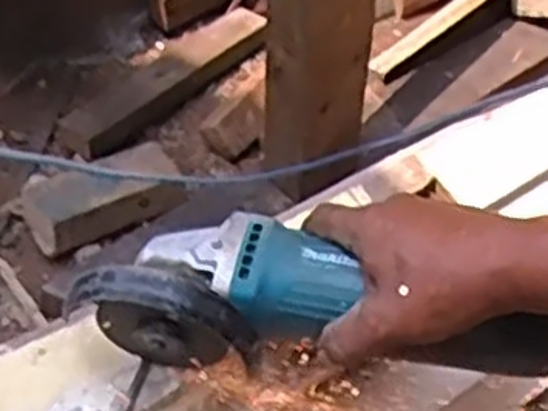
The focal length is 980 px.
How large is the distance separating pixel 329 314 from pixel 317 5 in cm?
23.3

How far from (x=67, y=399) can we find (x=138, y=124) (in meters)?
0.392

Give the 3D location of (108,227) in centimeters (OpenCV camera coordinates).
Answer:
(-13.9, 1.9, 83.3)

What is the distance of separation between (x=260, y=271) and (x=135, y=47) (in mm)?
542

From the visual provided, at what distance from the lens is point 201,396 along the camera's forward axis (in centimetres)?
60.0

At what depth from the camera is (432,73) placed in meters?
0.943

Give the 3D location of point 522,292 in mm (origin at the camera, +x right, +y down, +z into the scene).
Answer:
(120, 42, 467)

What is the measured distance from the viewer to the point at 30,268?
2.714 feet

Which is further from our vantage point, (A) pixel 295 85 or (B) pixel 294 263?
(A) pixel 295 85

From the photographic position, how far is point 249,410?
0.600 meters

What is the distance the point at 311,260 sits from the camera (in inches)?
21.62

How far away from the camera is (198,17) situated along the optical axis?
1.042m

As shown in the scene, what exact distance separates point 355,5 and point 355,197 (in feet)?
0.445

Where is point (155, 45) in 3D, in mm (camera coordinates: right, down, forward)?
(-124, -167, 1028)

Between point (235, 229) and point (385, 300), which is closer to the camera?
point (385, 300)

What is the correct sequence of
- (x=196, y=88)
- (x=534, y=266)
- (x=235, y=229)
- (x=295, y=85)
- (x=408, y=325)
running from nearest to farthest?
(x=534, y=266) < (x=408, y=325) < (x=235, y=229) < (x=295, y=85) < (x=196, y=88)

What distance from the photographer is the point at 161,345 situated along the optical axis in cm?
55.7

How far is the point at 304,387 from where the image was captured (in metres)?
0.600

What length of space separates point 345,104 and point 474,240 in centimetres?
29.0

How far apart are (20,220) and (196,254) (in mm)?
343

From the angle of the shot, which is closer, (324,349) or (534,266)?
(534,266)

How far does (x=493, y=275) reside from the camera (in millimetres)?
472

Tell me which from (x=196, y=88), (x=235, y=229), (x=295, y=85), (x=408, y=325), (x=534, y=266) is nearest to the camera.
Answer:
(x=534, y=266)
